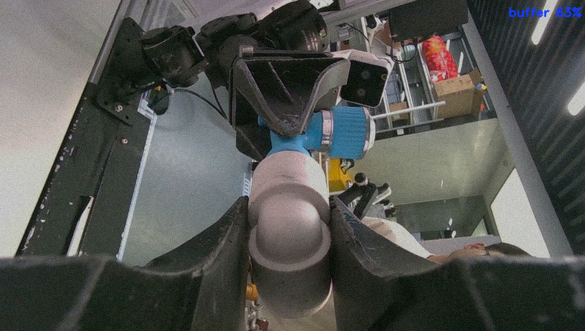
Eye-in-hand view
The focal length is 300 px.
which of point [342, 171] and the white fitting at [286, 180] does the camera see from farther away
Point [342, 171] is the farther one.
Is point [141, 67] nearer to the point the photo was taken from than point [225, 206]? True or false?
True
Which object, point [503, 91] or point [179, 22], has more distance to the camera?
The more distant is point [503, 91].
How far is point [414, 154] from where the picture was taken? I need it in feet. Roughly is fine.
It's 15 ft away.
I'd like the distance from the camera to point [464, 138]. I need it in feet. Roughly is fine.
Roughly 14 ft from the viewpoint.
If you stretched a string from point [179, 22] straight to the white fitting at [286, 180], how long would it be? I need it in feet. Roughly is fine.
2 ft
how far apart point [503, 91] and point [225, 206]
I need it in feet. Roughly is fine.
Around 15 ft.
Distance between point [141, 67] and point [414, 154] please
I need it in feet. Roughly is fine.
Looks like 15 ft.
